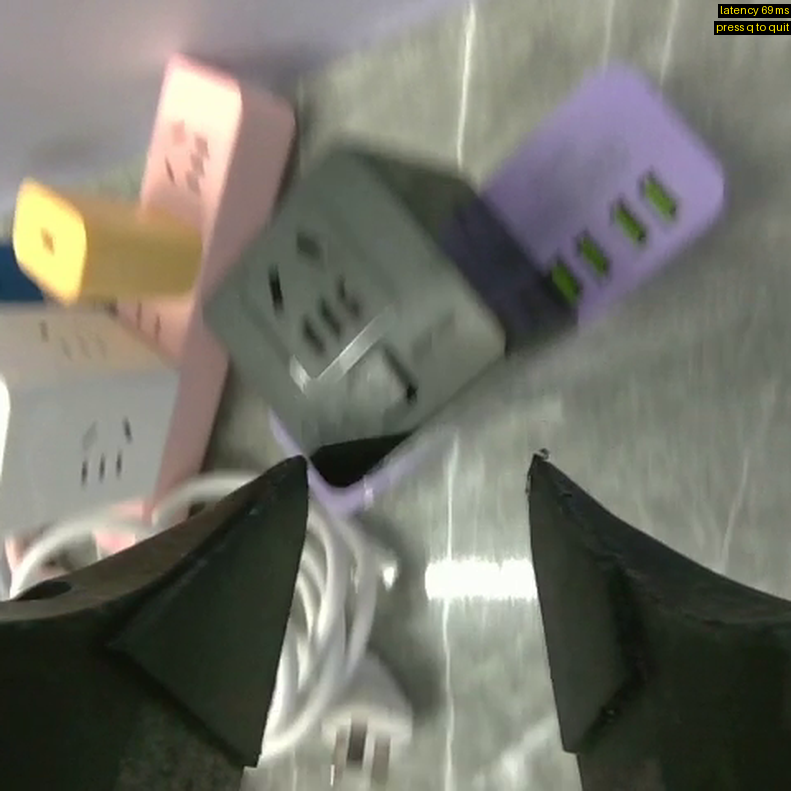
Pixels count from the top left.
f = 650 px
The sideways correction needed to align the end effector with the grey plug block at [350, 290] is 0.013 metres left.
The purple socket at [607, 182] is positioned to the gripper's right.
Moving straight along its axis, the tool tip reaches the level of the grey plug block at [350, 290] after 0.022 metres.
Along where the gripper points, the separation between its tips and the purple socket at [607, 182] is 0.068 metres.
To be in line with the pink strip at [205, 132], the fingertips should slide 0.075 metres left.
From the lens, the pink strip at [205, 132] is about 0.220 metres away.
